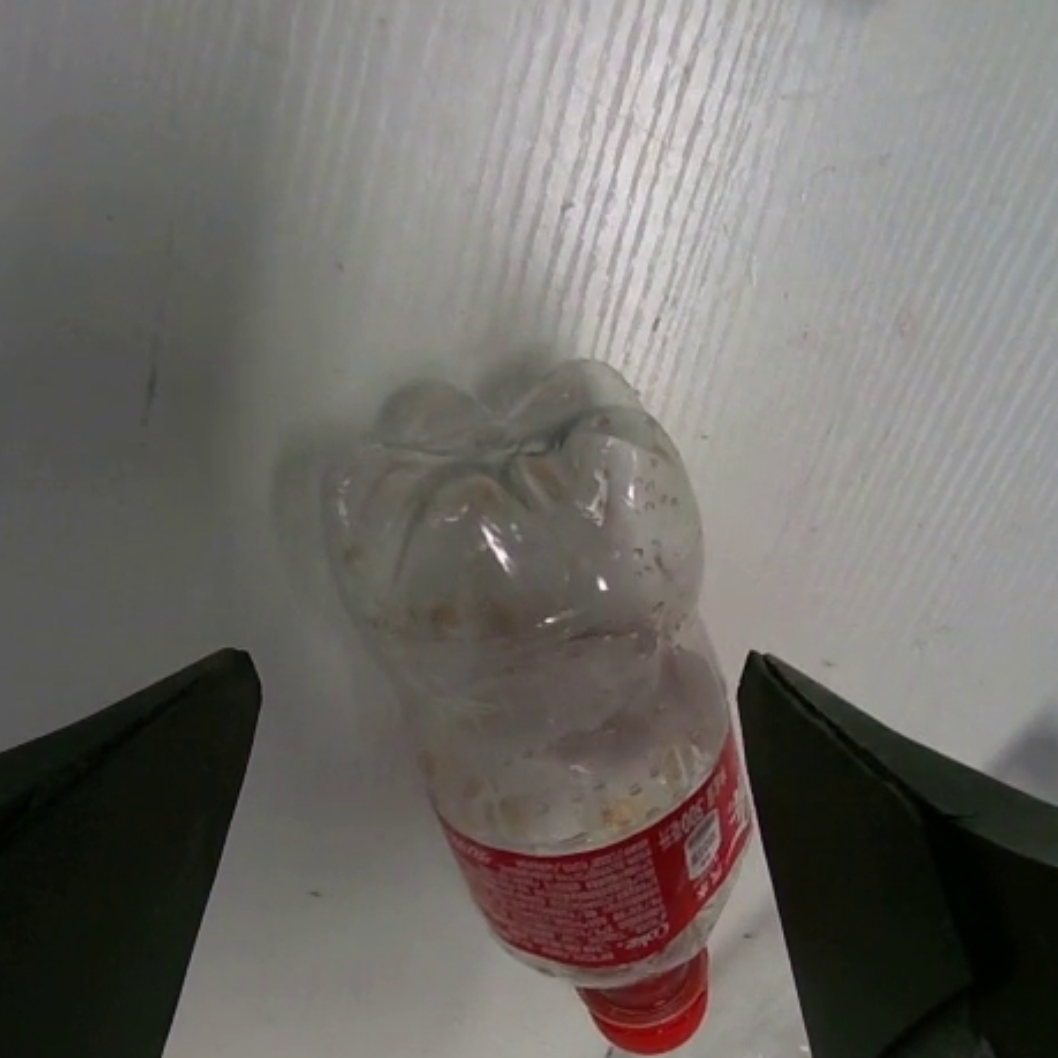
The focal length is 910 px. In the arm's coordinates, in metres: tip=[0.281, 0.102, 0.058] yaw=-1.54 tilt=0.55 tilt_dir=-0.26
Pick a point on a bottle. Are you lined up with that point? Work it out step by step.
Bottle: at (515, 531)
Spot straight below the gripper: (494, 667)
Offset right in the picture ≈ 0.002 m
Offset up in the picture ≈ 0.027 m
Picture right, in the arm's axes = (cos(yaw), sin(yaw)) = (cos(-1.54), sin(-1.54)) = (0.031, -1.000)
Picture up, in the arm's axes = (-sin(yaw), cos(yaw)) = (1.000, 0.031)
Move = offset right · picture right + offset up · picture up = 0.002 · (0.031, -1.000) + 0.027 · (1.000, 0.031) = (0.027, -0.001) m
Goal = tip + move = (0.281, 0.102) + (0.027, -0.001) = (0.308, 0.101) m
Distance to move = √(0.027² + (-0.001)²) = 0.027 m
Lined up (within 0.02 m)? 0.027 ≥ 0.02, so no
